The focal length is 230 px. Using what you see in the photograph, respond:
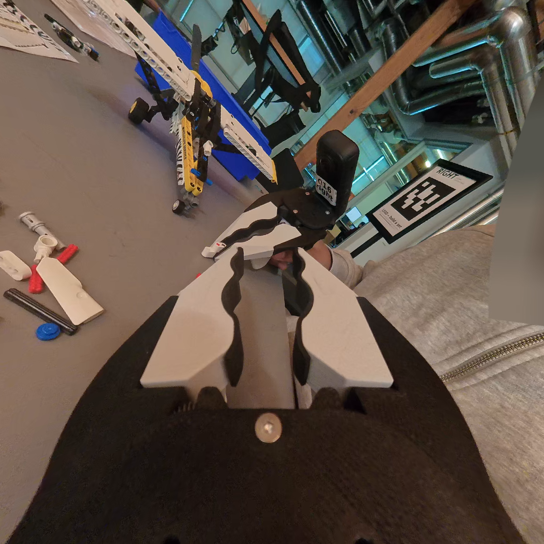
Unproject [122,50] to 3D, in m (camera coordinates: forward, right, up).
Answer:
(0.470, -0.308, 0.457)

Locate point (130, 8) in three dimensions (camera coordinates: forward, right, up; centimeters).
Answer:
(22.2, -13.8, 25.6)

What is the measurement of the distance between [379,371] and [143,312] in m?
0.140

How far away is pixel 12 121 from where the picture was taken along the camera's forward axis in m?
0.162

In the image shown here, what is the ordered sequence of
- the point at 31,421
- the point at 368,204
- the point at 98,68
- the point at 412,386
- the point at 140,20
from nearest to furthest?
the point at 412,386
the point at 31,421
the point at 140,20
the point at 98,68
the point at 368,204

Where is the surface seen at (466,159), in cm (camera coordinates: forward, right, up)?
(259.7, 221.7, 128.5)

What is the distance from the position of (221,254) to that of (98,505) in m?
0.213

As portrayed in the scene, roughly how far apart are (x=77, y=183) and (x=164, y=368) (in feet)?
0.598

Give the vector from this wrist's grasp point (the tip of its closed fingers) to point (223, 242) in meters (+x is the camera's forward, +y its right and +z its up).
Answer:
(0.095, -0.053, 0.018)

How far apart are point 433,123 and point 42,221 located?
16.159 ft

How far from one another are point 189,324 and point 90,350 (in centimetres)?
7.2

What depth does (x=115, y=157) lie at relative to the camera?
0.227 m

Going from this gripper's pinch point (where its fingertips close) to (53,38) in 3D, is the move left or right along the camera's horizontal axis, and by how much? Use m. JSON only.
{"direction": "left", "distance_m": 0.270}

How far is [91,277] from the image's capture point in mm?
136

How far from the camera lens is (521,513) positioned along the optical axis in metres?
0.115

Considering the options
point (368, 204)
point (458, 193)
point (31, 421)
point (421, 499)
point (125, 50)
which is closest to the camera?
point (421, 499)

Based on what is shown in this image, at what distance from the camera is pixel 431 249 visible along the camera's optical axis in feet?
1.026

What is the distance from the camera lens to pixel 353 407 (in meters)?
0.064

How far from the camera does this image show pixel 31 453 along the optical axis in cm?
8.1

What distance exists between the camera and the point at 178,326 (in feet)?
0.261

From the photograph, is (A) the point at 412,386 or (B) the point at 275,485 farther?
(A) the point at 412,386

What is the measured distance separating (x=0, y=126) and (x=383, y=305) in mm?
363

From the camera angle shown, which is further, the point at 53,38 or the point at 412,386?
the point at 53,38

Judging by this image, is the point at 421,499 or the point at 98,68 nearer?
the point at 421,499

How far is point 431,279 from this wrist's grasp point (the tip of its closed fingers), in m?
0.219

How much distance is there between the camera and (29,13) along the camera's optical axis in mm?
275

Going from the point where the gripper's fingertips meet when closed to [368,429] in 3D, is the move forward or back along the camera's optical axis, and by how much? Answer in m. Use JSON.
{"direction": "back", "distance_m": 0.103}
